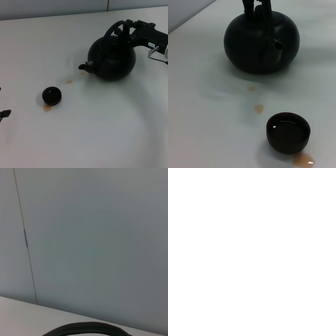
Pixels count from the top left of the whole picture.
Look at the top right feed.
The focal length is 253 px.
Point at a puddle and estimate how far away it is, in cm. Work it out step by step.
Location: (303, 161)
Opposite edges: (293, 160), (314, 160)
Apparent size = 314 - 293 = 21 px
Real size ≈ 2.4 cm
Depth = focal length · real size / apparent size = 253 · 2.4 / 21 = 28.9 cm
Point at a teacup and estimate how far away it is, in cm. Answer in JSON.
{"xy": [288, 132], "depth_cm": 32.0}
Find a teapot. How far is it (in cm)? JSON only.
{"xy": [260, 47], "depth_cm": 40.4}
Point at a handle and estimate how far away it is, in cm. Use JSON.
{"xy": [268, 12], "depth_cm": 39.1}
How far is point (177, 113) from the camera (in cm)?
38.0
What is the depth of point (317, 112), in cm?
36.4
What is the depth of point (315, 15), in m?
0.651
